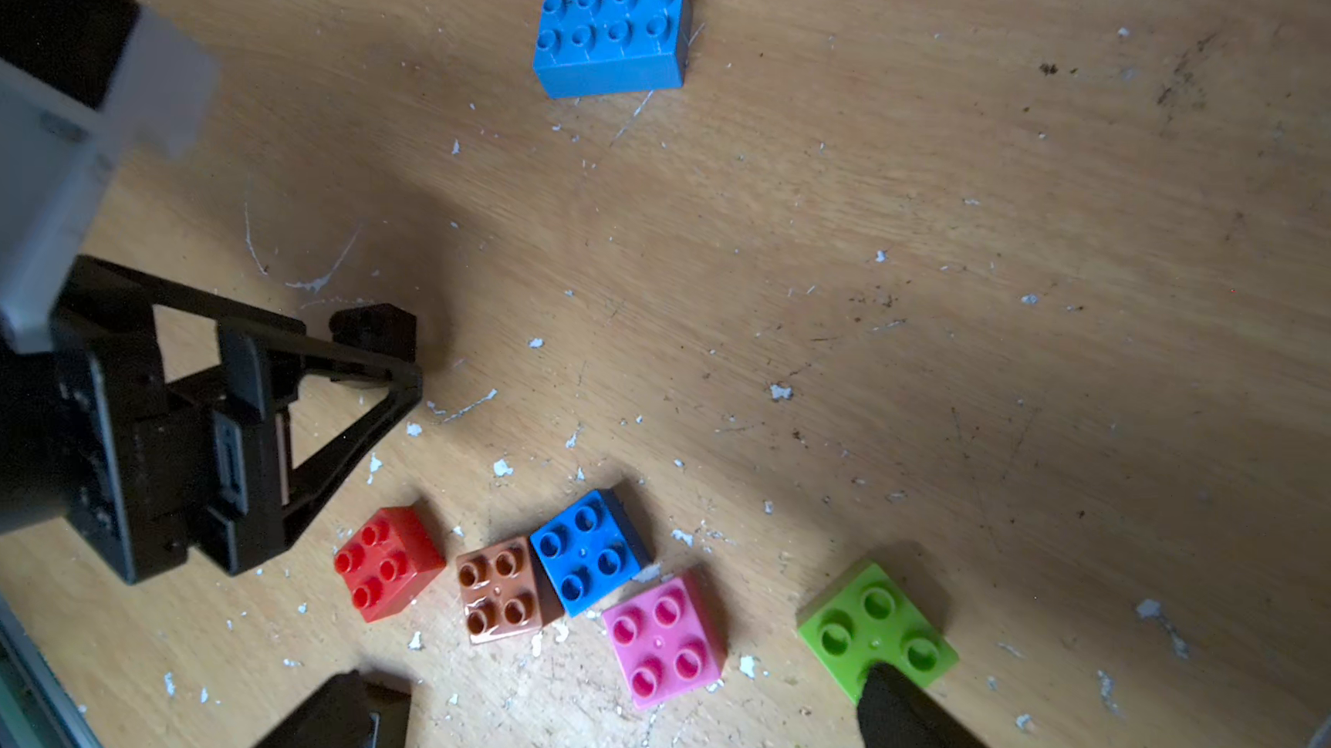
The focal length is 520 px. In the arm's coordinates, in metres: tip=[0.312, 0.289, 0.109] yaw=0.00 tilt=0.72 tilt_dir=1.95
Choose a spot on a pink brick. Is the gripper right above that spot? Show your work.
Pink brick: pixel (663, 637)
Going straight down, the gripper lands at: (676, 617)
Error right in the image ≈ -0.005 m
Error up in the image ≈ -0.007 m
Image right, in the arm's axes = (cos(yaw), sin(yaw)) = (cos(0.00), sin(0.00)) = (1.000, 0.000)
Image up, in the arm's axes = (-sin(yaw), cos(yaw)) = (0.000, 1.000)
Move = error right × image right + error up × image up = -0.005 × (1.000, 0.000) + (-0.007) × (0.000, 1.000) = (-0.005, -0.007) m
Target = tip + move = (0.312, 0.289) + (-0.005, -0.007) = (0.307, 0.282) m
Length of the move = √((-0.005)² + (-0.007)²) = 0.009 m
Lined up (within 0.02 m)? 0.009 < 0.02, so yes
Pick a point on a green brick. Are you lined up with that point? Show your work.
Green brick: pixel (870, 629)
Going straight down, the gripper lands at: (676, 617)
Error right in the image ≈ 0.057 m
Error up in the image ≈ 0.000 m
Image right, in the arm's axes = (cos(yaw), sin(yaw)) = (cos(0.00), sin(0.00)) = (1.000, 0.000)
Image up, in the arm's axes = (-sin(yaw), cos(yaw)) = (0.000, 1.000)
Move = error right × image right + error up × image up = 0.057 × (1.000, 0.000) + 0.000 × (0.000, 1.000) = (0.057, 0.000) m
Target = tip + move = (0.312, 0.289) + (0.057, 0.000) = (0.369, 0.289) m
Length of the move = √(0.057² + 0.000²) = 0.057 m
Lined up (within 0.02 m)? 0.057 ≥ 0.02, so no
